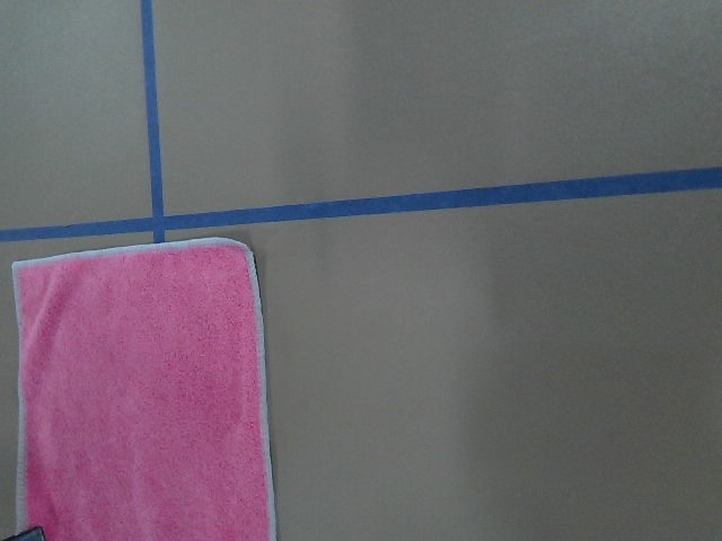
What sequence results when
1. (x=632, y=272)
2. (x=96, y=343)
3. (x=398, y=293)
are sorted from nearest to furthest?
(x=632, y=272) → (x=398, y=293) → (x=96, y=343)

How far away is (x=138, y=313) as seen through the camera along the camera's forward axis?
38.2 cm

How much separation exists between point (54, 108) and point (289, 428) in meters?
0.312

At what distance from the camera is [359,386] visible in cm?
31.9

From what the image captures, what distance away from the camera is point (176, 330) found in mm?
370

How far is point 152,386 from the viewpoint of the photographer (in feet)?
1.242

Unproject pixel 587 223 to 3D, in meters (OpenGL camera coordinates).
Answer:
(0.117, 0.023, -0.269)

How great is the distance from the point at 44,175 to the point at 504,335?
37.6 cm

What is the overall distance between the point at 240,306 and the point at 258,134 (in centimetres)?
11.4

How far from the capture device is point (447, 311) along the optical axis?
0.975 feet

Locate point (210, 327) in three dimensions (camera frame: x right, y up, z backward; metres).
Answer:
(-0.104, -0.040, -0.358)

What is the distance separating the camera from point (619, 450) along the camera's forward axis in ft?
0.871

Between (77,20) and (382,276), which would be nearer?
(382,276)

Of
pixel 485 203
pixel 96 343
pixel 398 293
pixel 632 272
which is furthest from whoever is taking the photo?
pixel 96 343

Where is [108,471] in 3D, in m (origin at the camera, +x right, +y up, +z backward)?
(-0.192, -0.155, -0.395)

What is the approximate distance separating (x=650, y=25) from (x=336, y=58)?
17.0 centimetres

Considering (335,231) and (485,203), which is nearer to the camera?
(485,203)

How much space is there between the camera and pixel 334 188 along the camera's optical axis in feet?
1.055

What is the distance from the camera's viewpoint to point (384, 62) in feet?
1.009

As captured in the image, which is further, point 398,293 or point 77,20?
point 77,20

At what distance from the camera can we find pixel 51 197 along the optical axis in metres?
0.415

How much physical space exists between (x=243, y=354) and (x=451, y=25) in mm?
240

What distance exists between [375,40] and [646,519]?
30.0 centimetres
